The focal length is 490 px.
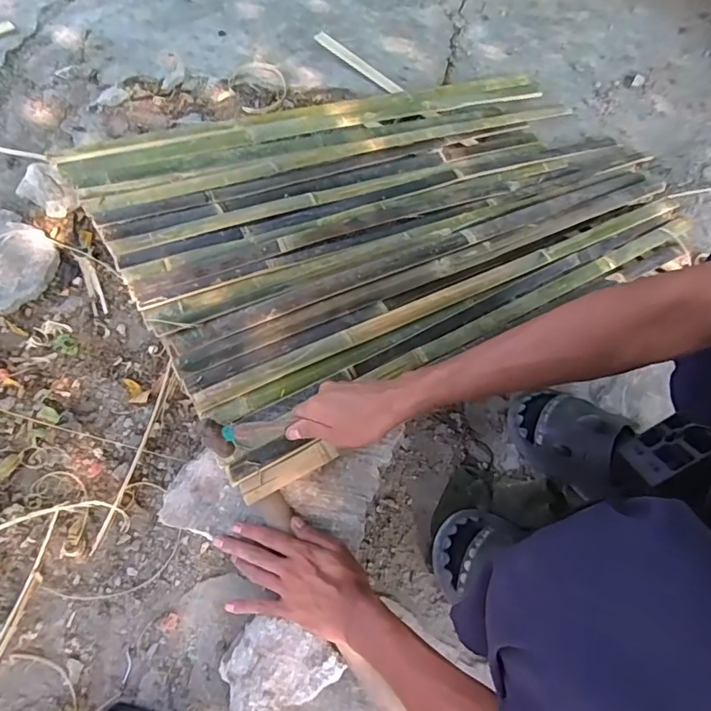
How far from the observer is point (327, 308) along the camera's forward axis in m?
0.741

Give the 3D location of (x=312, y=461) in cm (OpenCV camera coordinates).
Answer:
(-5.7, 13.8, 64.4)

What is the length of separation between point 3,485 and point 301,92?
0.964 m

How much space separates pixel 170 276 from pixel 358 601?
0.515m

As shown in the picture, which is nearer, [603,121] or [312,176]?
[312,176]

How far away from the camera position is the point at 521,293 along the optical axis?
32.03 inches

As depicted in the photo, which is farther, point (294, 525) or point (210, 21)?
point (210, 21)

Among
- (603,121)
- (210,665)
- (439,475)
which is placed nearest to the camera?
(210,665)

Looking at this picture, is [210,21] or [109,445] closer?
[109,445]

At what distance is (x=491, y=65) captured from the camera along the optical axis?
1.214 metres

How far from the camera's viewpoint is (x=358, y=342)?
0.722 meters

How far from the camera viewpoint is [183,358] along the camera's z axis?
67.4 centimetres

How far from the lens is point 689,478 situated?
1.184ft

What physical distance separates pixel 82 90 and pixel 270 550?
109.1cm

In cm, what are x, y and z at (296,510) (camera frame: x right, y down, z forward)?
(-7.7, 19.8, 63.1)

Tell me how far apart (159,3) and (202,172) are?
82.3cm

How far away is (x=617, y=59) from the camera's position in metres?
1.241

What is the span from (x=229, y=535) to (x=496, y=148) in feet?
2.951

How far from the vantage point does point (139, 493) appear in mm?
673

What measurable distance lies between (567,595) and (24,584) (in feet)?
2.171

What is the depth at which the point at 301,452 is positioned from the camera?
64.4 centimetres

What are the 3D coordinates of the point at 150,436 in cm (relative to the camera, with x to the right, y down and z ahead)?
(-29.7, 11.6, 70.4)

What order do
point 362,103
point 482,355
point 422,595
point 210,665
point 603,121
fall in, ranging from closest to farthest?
point 482,355, point 210,665, point 422,595, point 362,103, point 603,121
